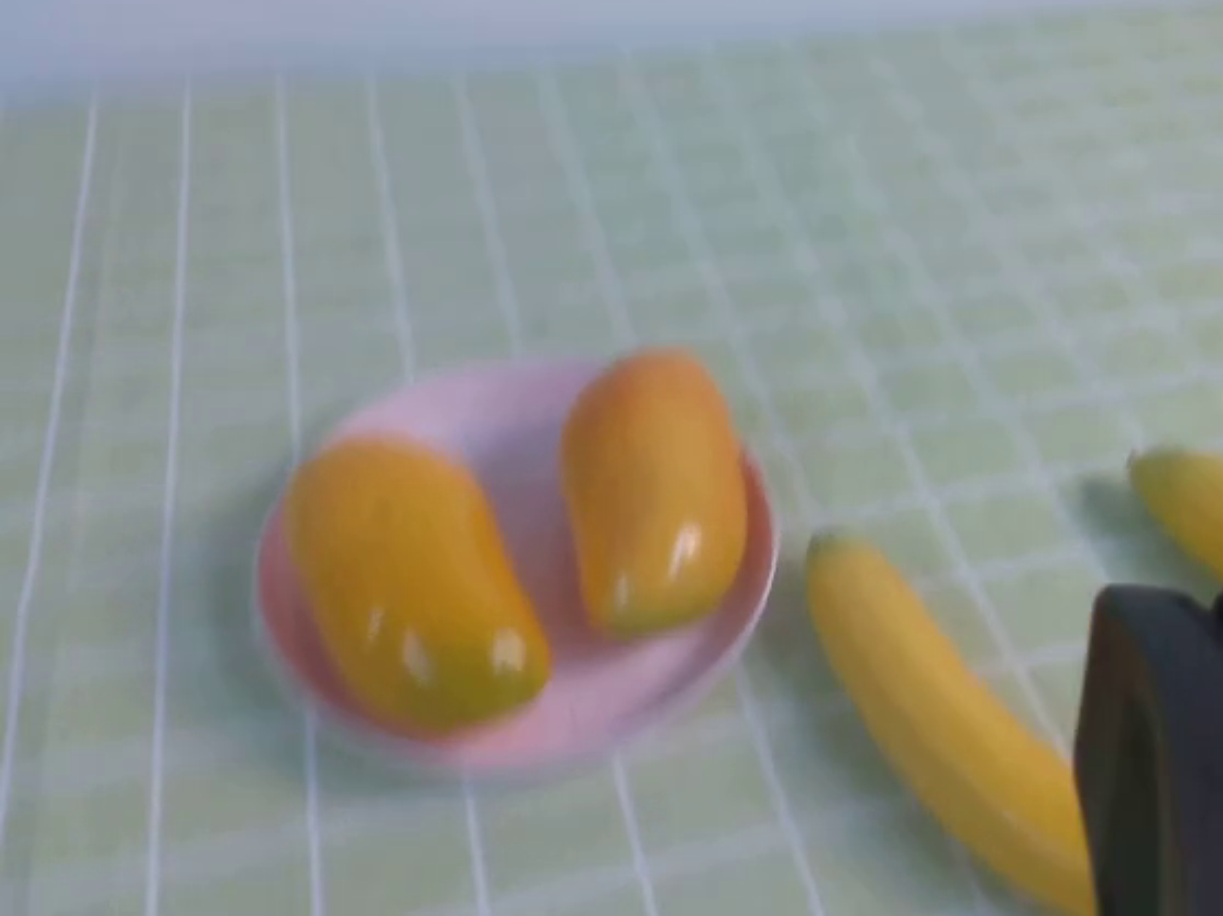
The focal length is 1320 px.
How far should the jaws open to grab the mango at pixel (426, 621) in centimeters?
Roughly 6.6 cm.
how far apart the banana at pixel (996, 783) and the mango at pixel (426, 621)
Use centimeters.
That's roughly 17.9 cm.
